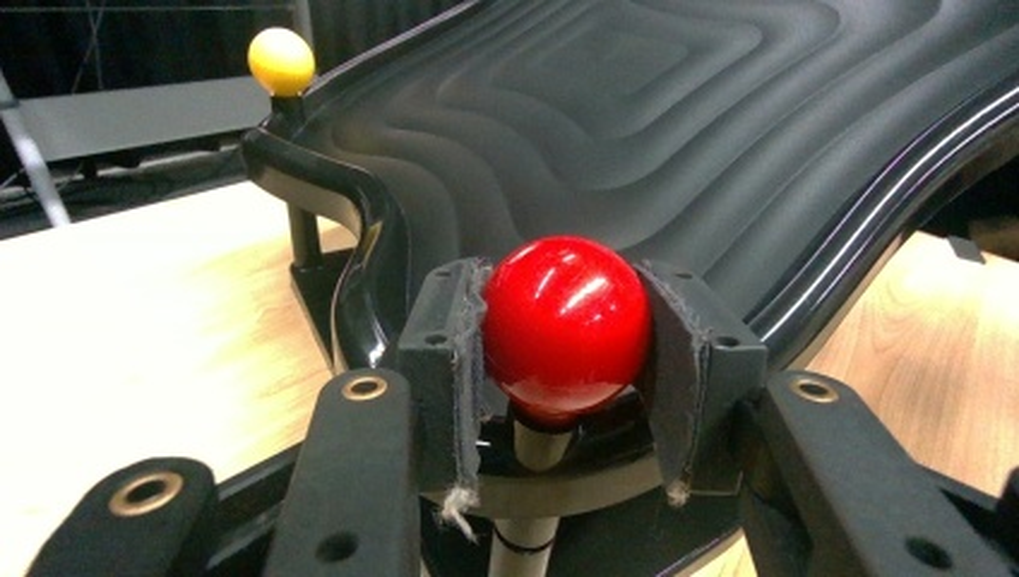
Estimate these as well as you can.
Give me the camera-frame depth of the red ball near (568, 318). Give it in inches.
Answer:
approximately 3.3 inches
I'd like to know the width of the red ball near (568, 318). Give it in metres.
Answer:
approximately 0.031 metres
